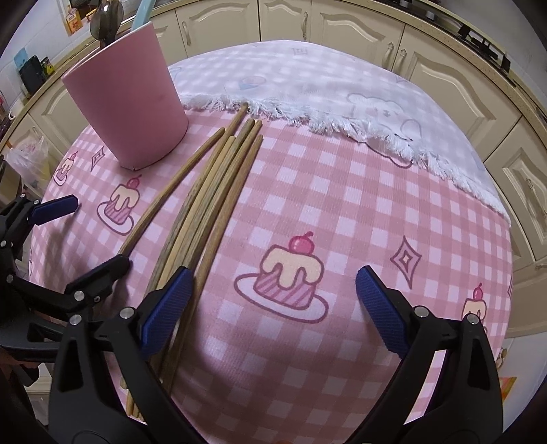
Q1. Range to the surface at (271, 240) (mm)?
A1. 127 millimetres

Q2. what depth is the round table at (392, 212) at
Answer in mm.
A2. 132 millimetres

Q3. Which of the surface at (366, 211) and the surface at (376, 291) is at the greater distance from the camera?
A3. The surface at (366, 211)

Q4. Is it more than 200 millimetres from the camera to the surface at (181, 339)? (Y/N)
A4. N

